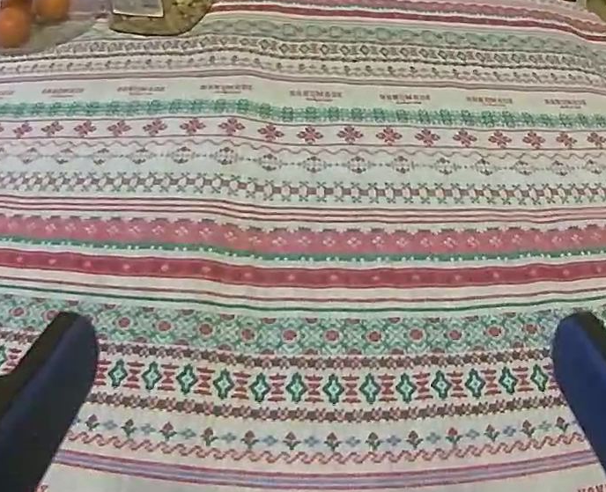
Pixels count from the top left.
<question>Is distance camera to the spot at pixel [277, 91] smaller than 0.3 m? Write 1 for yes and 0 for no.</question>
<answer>0</answer>
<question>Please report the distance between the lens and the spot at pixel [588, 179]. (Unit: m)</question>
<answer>0.344 m.</answer>
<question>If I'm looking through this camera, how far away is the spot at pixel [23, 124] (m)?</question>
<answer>0.374 m.</answer>
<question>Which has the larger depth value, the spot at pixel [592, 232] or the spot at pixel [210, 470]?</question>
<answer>The spot at pixel [592, 232].</answer>
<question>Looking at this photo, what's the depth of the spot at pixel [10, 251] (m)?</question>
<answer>0.297 m.</answer>
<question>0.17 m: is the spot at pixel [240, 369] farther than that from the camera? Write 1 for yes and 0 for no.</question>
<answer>1</answer>
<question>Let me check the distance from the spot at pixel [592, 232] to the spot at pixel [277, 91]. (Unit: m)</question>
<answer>0.252 m.</answer>
